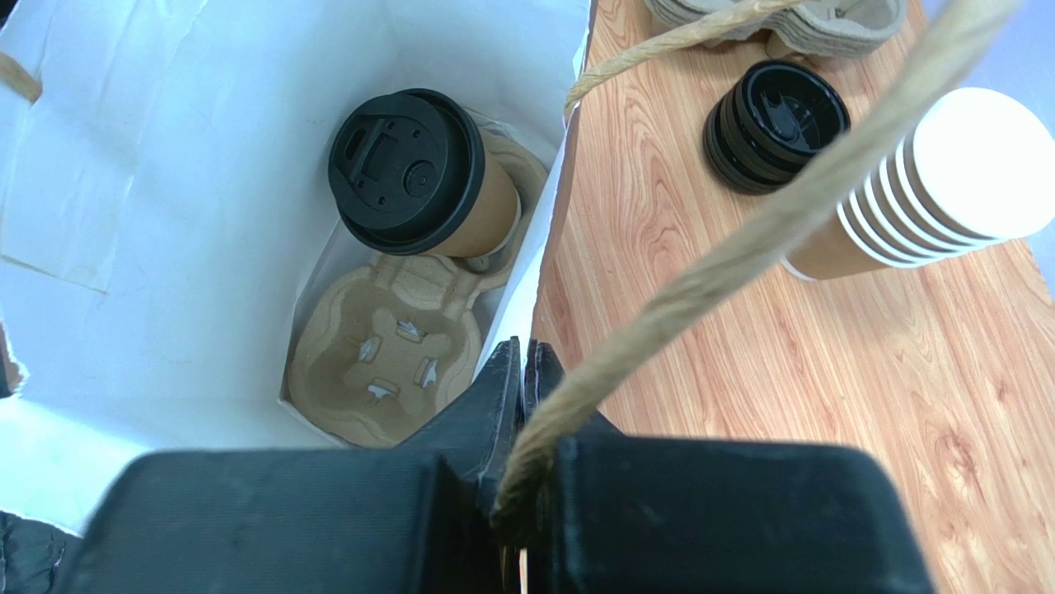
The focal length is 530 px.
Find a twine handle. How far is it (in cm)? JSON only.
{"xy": [35, 89], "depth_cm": 15.3}
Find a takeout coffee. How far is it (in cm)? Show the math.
Location: (419, 182)
Edge pixels: (365, 103), (463, 258)
Apparent span = sqrt((463 - 365)^2 + (258 - 103)^2) = 183 px
Physical span: about 9.6 cm
Distance = focal length * physical span / apparent span = 530 * 9.6 / 183 = 27.8 cm
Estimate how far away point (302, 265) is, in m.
0.300
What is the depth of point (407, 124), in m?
0.260
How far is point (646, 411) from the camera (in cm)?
39.3
